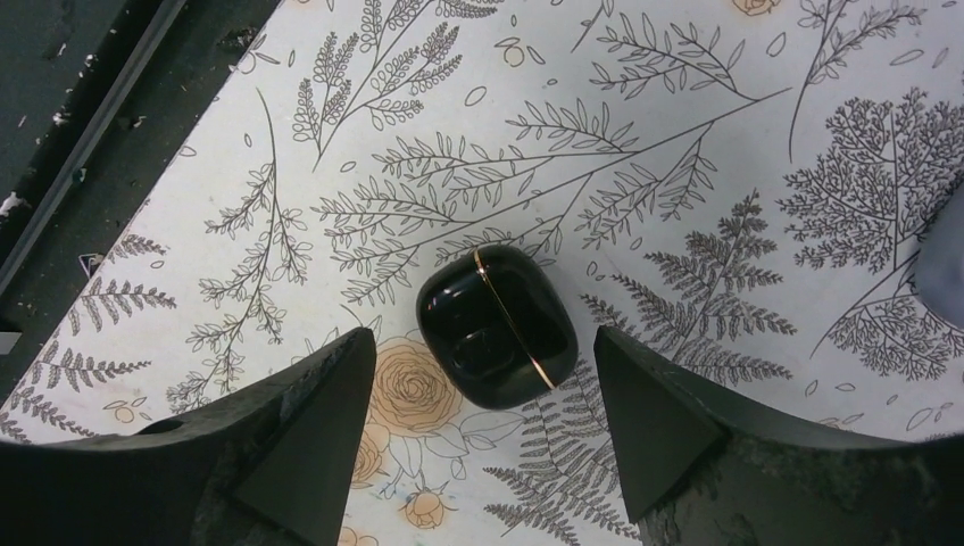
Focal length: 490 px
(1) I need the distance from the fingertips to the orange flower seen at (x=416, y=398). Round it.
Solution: 5cm
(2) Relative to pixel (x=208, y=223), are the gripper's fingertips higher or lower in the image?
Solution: lower
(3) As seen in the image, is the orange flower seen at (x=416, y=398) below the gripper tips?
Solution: yes
